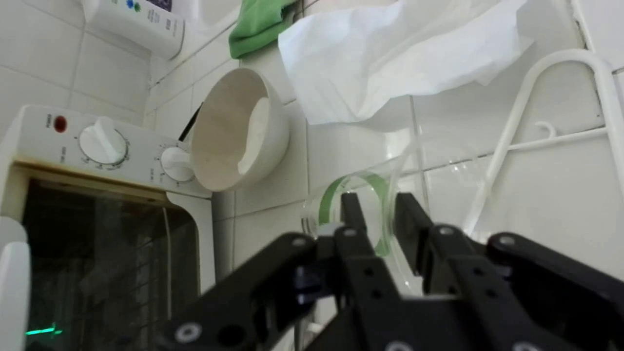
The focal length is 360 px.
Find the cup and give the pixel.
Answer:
(379, 183)

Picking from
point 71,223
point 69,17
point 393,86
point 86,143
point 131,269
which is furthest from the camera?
point 69,17

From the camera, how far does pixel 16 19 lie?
0.512m

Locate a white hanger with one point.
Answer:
(524, 97)

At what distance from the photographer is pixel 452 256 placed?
0.107 metres

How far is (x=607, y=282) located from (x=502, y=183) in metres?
0.144

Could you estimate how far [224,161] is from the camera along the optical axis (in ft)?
1.259

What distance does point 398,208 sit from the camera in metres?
0.163

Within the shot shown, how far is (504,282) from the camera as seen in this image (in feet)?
0.306

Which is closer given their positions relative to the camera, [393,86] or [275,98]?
[393,86]

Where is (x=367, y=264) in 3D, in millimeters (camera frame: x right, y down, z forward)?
(15, 25, 100)

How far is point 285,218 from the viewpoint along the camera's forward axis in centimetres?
35.4

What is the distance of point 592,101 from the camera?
212 mm

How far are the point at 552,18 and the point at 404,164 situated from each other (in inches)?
5.36

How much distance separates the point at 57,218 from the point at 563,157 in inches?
16.44

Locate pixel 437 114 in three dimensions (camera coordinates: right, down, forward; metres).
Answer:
(0.095, -0.048, 0.275)

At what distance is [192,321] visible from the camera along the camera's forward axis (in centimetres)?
8.5

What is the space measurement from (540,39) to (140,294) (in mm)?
451

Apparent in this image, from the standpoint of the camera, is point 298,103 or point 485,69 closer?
point 485,69
